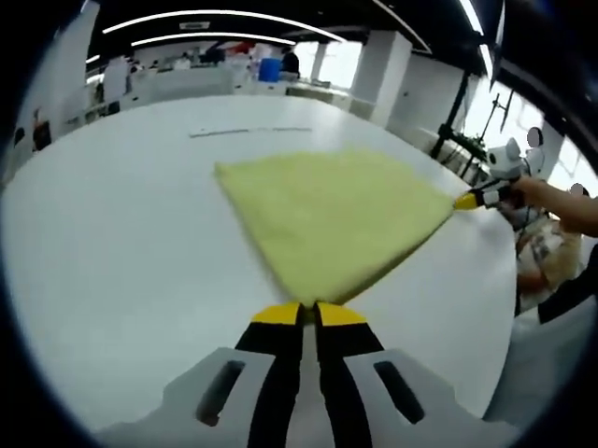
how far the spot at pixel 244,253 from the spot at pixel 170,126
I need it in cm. 41.6cm
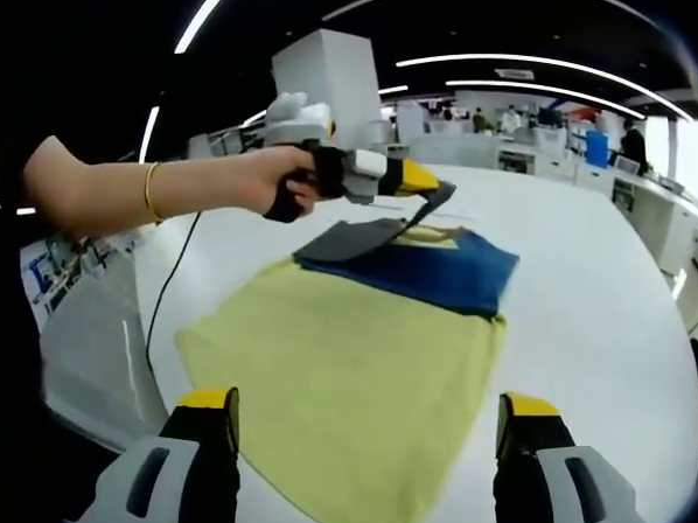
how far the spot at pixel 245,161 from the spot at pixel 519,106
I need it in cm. 592.1cm
